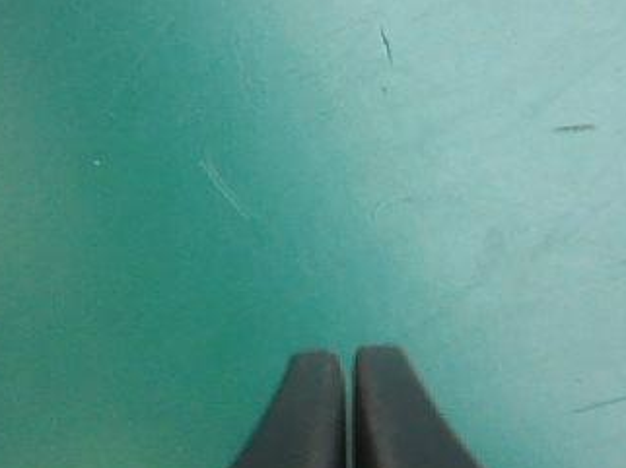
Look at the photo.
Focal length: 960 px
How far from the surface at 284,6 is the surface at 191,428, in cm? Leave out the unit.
10.4

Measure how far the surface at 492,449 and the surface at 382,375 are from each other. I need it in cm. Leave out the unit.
11.0

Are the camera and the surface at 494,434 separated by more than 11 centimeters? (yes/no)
Yes.

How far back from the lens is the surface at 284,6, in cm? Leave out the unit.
23.8

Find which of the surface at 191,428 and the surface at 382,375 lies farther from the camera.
surface at 191,428

